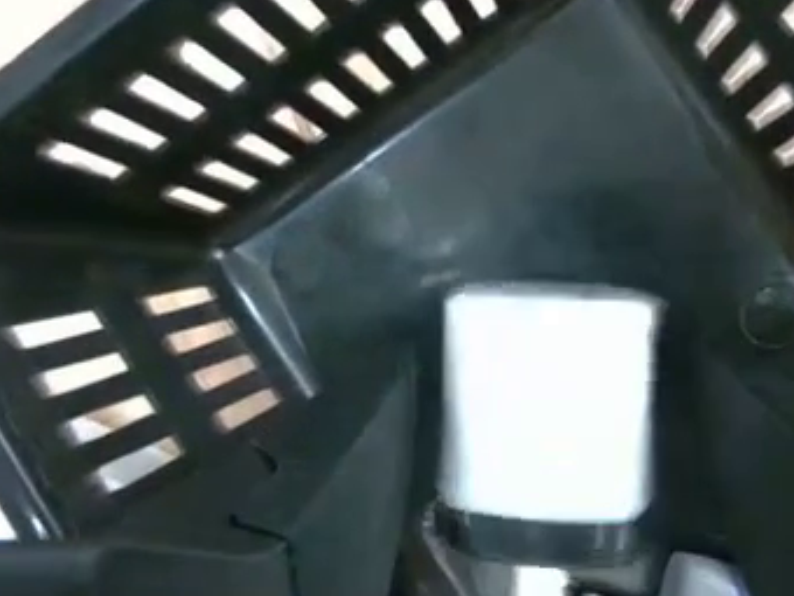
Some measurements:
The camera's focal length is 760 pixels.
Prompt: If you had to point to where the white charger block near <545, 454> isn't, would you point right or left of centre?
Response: left

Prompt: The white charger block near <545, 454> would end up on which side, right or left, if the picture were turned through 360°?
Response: right

